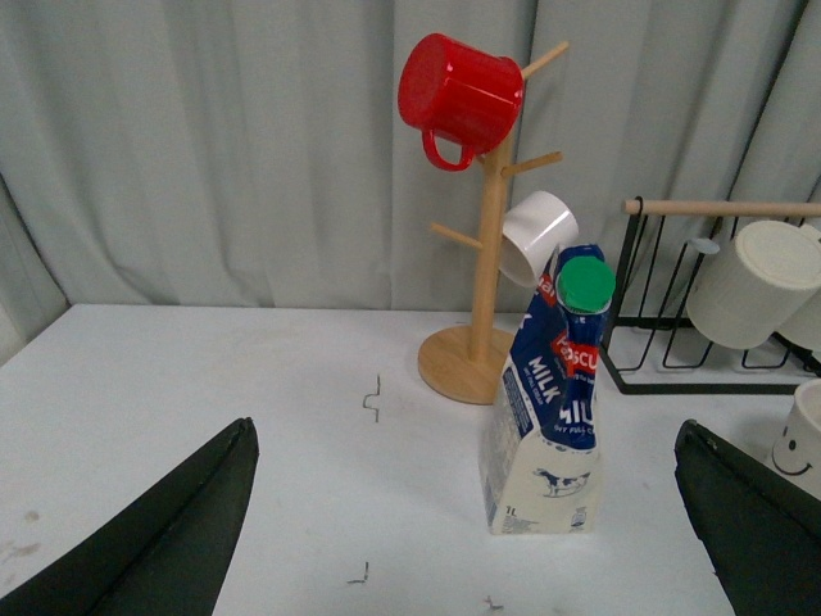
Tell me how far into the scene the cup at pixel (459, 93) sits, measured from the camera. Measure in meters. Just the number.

0.353

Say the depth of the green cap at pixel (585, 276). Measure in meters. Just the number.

0.280

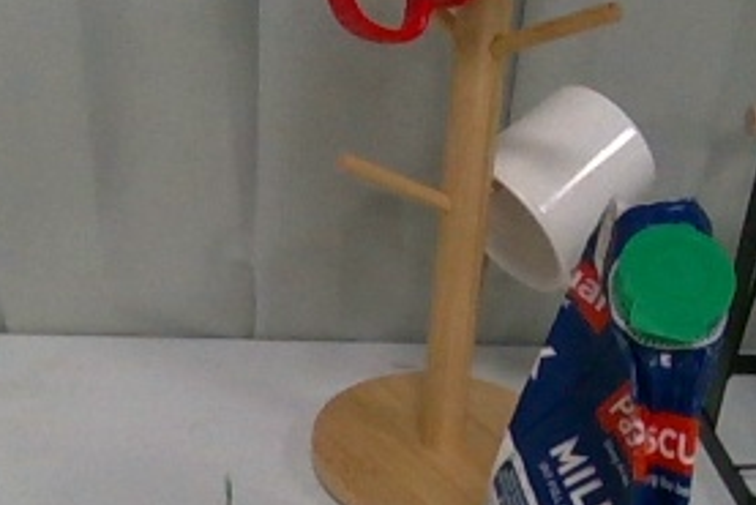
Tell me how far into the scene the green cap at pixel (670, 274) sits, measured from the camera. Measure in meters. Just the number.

0.280

